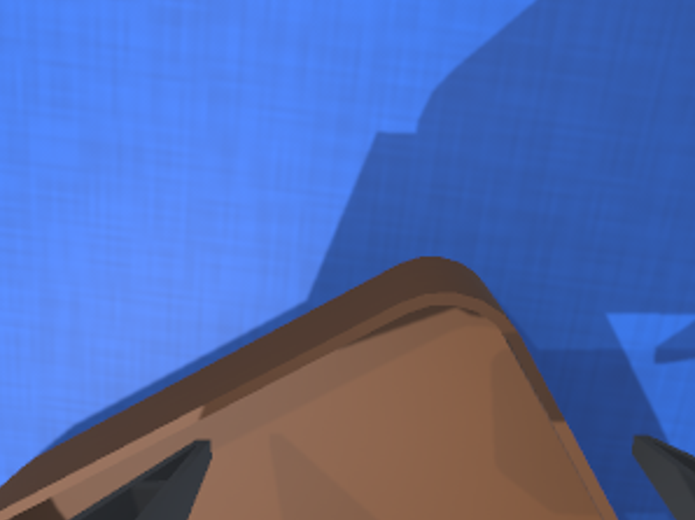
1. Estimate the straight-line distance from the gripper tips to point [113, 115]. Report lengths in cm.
about 9.6 centimetres
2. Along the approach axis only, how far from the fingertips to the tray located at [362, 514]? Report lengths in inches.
about 0.9 inches
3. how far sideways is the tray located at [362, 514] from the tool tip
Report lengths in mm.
12 millimetres to the left
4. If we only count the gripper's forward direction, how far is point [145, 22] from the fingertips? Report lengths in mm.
about 25 millimetres
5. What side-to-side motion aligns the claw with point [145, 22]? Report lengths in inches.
2.3 inches to the left
